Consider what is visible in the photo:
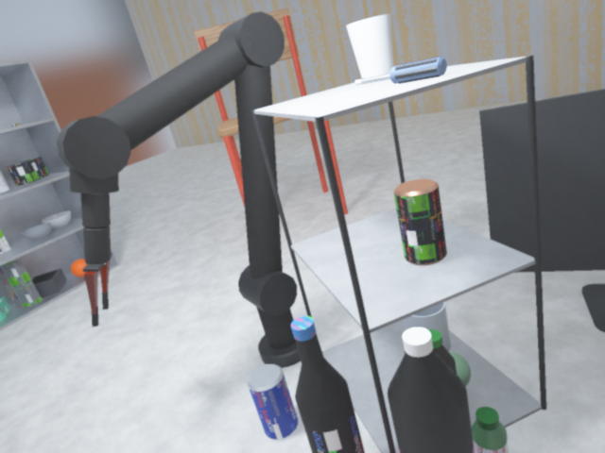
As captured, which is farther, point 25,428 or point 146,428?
point 25,428

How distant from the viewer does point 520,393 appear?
0.716m

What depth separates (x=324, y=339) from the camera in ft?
3.256

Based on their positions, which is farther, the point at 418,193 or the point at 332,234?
the point at 332,234

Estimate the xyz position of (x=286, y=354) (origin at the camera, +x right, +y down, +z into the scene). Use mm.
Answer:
(-34, 283, 919)

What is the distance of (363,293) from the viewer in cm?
61.4

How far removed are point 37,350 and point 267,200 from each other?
3.162 feet

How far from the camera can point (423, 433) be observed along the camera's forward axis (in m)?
0.445

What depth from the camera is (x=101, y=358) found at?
3.777 feet

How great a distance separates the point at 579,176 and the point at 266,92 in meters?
0.609

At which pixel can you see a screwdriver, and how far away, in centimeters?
(411, 72), 52.7 centimeters

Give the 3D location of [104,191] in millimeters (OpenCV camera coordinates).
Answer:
(-316, -57, 664)

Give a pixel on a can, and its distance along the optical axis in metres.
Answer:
(421, 222), 0.614 metres

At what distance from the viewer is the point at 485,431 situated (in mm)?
576

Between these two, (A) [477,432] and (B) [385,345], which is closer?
(A) [477,432]

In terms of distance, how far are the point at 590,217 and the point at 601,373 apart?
11.19 inches

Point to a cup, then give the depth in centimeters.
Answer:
(372, 45), 69.4 centimeters

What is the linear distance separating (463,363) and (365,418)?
0.654ft

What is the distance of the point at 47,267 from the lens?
184.9 cm

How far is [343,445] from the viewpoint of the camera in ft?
1.871

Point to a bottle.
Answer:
(428, 401)
